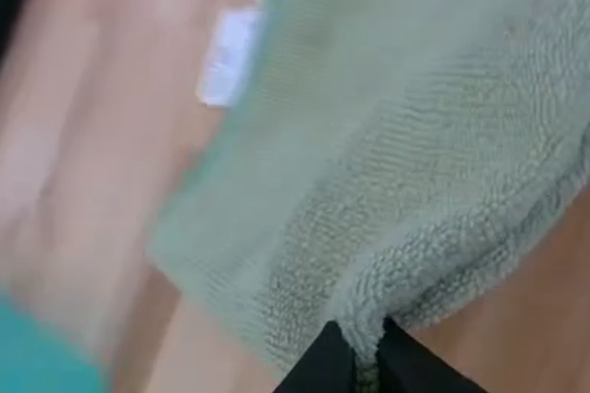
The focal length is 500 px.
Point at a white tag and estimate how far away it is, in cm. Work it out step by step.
Pixel: (235, 34)
Edges: (215, 105), (245, 8)
Apparent size = √((245 - 215)² + (105 - 8)²) = 102 px
True size ≈ 5.2 cm
Distance = focal length × true size / apparent size = 500 × 5.2 / 102 = 25.5 cm
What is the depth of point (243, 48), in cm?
24.7
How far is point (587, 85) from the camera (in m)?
0.116
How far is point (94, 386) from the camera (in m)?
0.251
